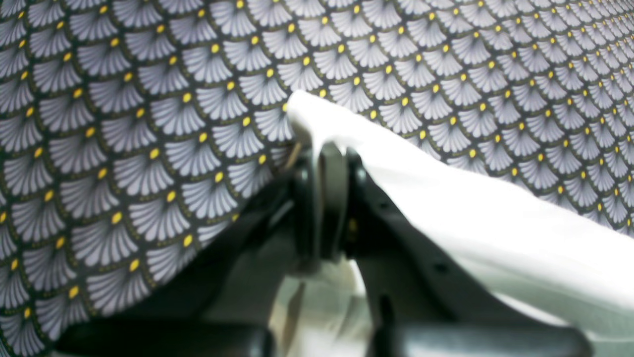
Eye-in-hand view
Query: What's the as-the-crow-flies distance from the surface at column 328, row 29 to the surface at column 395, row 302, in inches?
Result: 7.8 inches.
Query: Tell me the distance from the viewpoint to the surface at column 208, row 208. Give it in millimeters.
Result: 157 millimeters.
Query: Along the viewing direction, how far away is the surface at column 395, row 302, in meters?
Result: 0.071 meters.
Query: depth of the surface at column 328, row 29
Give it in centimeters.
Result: 20.2 centimeters.
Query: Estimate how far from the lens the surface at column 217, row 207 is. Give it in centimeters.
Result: 15.8 centimeters.
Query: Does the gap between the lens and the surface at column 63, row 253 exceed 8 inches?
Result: Nope.
